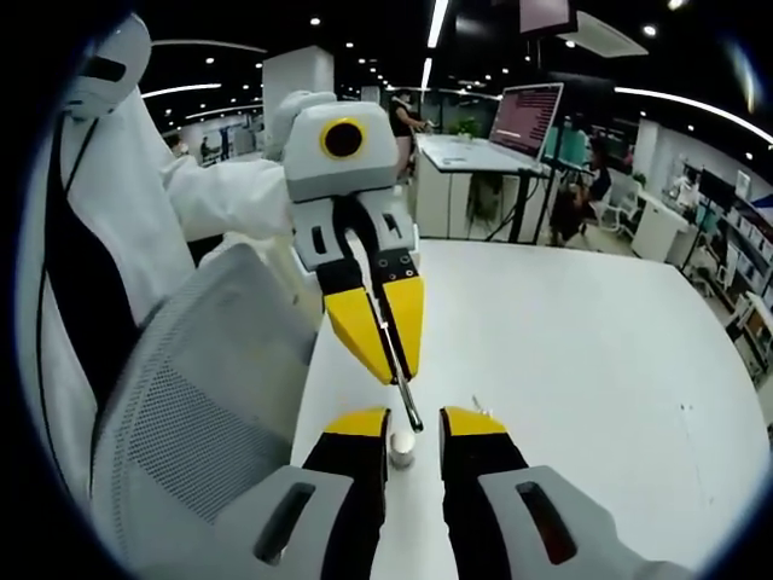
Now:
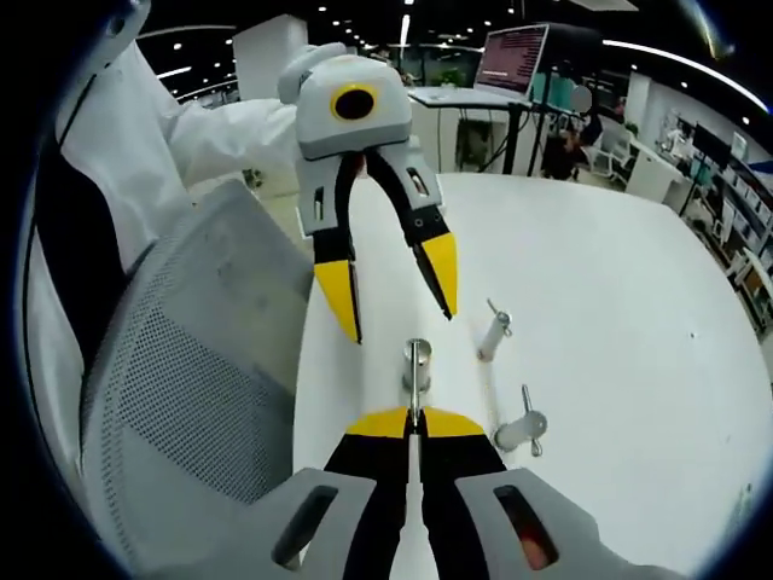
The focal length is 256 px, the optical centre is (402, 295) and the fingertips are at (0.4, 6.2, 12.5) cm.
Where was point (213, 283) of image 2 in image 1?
[218, 339]
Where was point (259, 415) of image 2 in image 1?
[258, 462]
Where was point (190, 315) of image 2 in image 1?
[197, 369]
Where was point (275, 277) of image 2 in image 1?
[277, 337]
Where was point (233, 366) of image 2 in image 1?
[236, 417]
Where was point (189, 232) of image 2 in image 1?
[198, 290]
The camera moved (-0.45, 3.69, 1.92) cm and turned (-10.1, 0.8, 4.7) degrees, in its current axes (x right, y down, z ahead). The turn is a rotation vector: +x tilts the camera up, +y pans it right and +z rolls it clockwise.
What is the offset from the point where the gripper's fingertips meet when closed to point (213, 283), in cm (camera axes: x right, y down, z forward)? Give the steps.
Same point in image 1: (218, 339)
Lens distortion: too large to triangulate
Depth ≈ 20.5 cm
Right of the camera ≈ -19.0 cm
Down from the camera ≈ -1.2 cm
From the fingertips = (right, down, depth) - fingertips = (-19.0, -1.2, 20.5) - (0.4, 6.2, 12.5) = (-19.4, -7.4, 8.0) cm
Would the fingertips close on that exact spot? no
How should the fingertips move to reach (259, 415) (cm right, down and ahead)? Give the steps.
Same point in image 1: (258, 462)
Lens distortion: too large to triangulate
Depth ≈ 21.4 cm
Right of the camera ≈ -14.9 cm
Down from the camera ≈ 12.4 cm
From the fingertips = (right, down, depth) - fingertips = (-14.9, 12.4, 21.4) - (0.4, 6.2, 12.5) = (-15.3, 6.2, 8.9) cm
Would the fingertips close on that exact spot? no
